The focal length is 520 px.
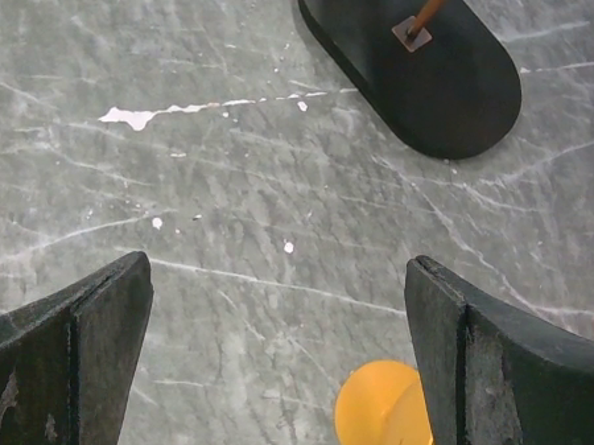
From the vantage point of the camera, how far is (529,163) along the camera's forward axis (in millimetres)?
422

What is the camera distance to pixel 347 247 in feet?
1.25

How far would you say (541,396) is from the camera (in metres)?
0.07

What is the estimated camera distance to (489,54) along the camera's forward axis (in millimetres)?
417

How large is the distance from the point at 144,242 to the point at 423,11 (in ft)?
0.86

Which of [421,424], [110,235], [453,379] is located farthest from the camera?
[110,235]

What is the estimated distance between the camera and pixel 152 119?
0.38 meters

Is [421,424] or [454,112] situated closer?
[421,424]

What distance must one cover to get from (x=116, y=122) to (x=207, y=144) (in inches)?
2.68

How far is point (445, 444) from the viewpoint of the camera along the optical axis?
0.11 metres

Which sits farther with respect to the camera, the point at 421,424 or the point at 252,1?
the point at 252,1

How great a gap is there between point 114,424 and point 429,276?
0.08 m

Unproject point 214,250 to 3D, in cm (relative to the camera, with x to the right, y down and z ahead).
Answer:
(-5.8, 1.9, 36.8)

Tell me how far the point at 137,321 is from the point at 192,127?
0.883ft

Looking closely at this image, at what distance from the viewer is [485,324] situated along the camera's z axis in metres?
0.09

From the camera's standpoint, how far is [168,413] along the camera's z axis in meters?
0.34

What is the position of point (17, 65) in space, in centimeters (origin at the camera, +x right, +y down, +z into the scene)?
(-20.6, -11.6, 37.6)

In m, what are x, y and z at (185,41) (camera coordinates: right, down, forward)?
(-0.087, -0.141, 0.400)

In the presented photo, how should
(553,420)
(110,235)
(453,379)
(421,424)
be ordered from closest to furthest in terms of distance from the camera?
(553,420)
(453,379)
(421,424)
(110,235)

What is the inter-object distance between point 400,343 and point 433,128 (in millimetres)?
163

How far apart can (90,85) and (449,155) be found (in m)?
0.28

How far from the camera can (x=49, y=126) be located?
1.214 feet

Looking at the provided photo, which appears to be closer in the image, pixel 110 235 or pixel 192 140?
pixel 110 235
